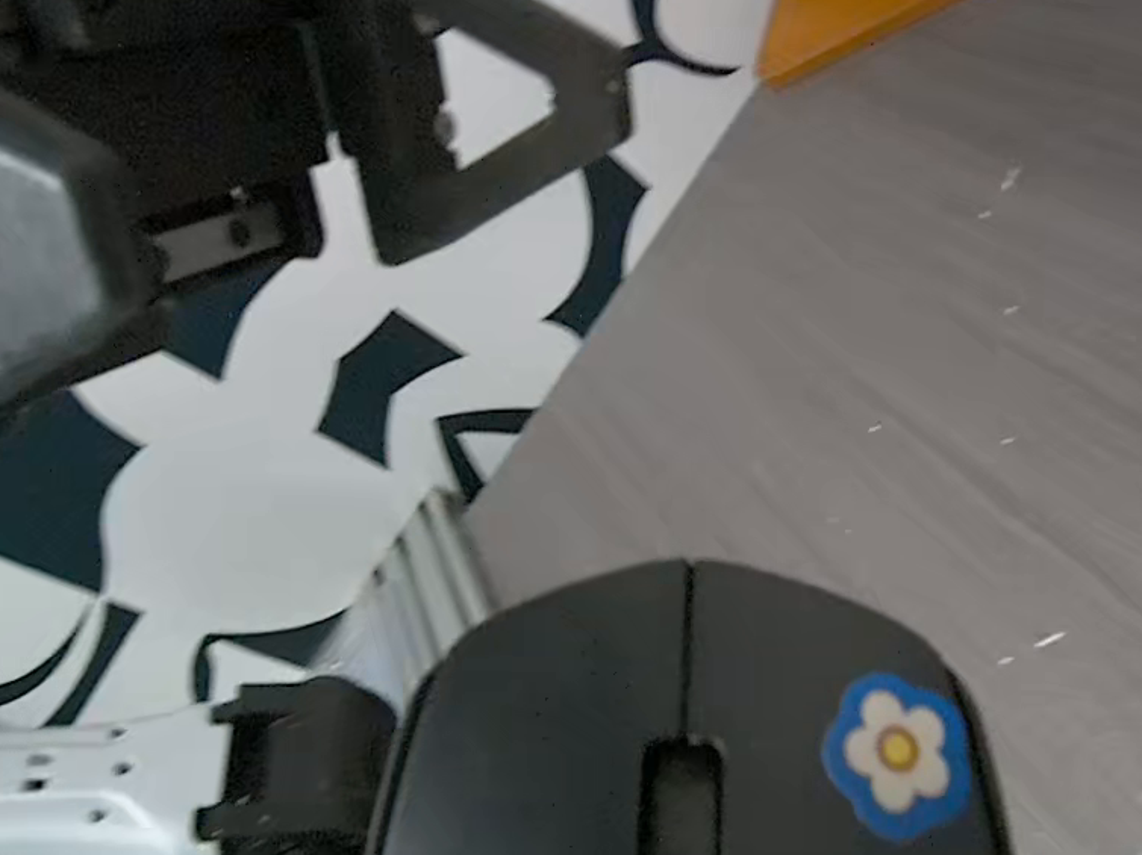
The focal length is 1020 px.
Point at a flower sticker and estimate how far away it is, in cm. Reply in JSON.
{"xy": [900, 767], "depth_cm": 8.5}
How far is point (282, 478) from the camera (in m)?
0.68
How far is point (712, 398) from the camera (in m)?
0.54
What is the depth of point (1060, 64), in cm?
45.6
